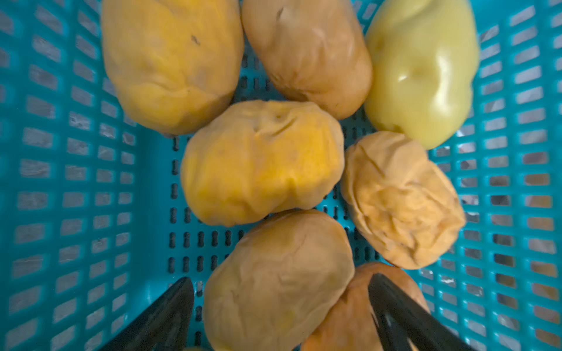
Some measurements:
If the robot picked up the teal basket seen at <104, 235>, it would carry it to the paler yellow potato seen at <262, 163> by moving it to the right in the frame.
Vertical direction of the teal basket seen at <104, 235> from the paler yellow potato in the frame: down
